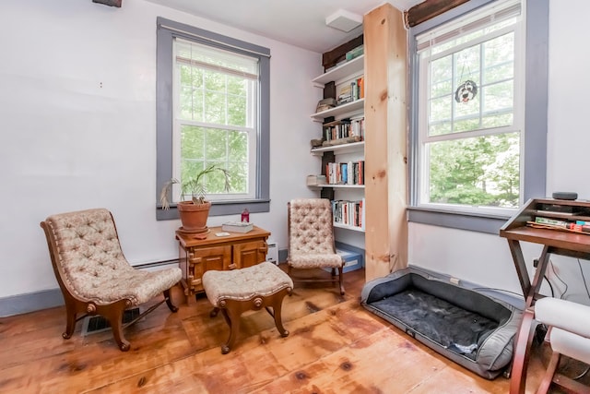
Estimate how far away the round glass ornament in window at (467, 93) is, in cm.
240.2
